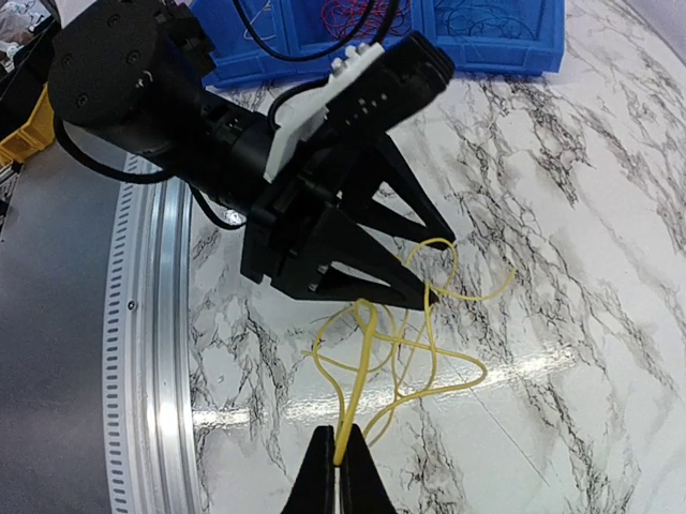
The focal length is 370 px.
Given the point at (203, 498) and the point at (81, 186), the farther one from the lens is the point at (81, 186).
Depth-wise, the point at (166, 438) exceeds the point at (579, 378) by 6.2cm.
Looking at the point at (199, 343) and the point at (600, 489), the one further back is the point at (199, 343).
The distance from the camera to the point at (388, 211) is 23.7cm.
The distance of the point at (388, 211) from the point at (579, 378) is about 20.3cm.
